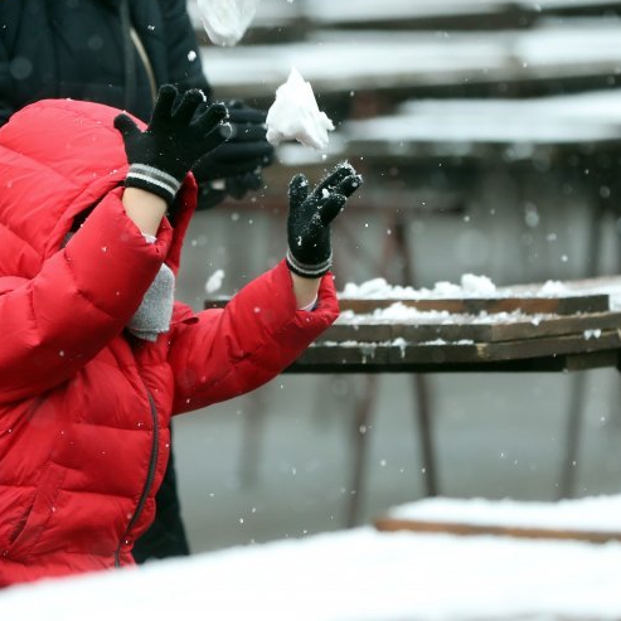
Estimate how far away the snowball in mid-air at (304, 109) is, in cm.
797.7
